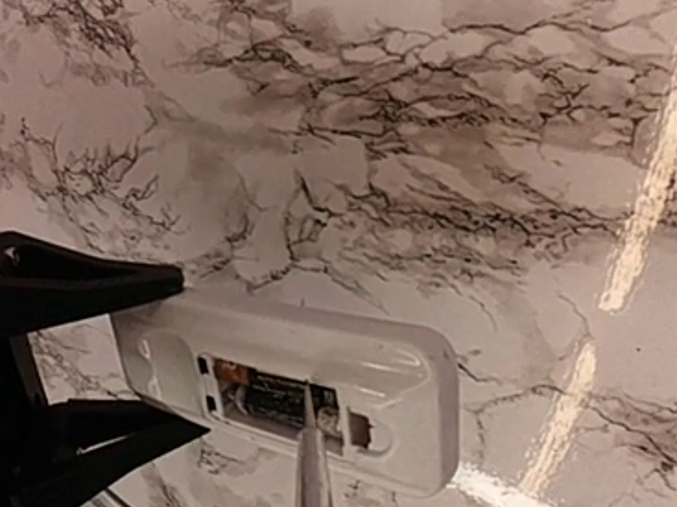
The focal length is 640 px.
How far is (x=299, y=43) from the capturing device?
333 millimetres

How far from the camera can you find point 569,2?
263mm

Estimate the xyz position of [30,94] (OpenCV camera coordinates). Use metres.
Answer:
(-0.244, -0.127, 0.455)

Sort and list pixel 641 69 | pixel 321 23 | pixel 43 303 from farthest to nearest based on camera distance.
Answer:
pixel 321 23 → pixel 641 69 → pixel 43 303

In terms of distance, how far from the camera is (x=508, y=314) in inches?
11.05

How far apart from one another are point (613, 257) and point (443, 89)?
111 millimetres

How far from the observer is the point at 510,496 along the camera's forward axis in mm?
278

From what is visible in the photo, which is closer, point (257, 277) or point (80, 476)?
point (80, 476)

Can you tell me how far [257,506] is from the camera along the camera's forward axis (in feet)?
1.141

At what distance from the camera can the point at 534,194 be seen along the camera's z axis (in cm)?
27.5

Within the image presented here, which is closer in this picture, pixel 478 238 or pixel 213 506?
pixel 478 238

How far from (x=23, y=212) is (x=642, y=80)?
1.430ft

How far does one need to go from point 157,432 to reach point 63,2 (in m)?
0.374

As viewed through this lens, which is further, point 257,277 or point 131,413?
point 257,277

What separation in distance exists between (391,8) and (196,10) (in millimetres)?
134

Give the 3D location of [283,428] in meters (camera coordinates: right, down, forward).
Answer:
(-0.016, 0.051, 0.181)

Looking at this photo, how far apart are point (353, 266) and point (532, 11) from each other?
15.2cm

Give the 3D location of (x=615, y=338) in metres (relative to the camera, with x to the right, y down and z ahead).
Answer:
(0.120, 0.036, 0.257)

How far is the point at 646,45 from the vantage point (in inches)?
9.74

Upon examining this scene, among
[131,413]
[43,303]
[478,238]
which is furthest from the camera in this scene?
[478,238]

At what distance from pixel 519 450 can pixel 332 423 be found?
14.6 cm

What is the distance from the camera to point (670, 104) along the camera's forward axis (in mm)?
244

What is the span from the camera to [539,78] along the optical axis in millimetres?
272
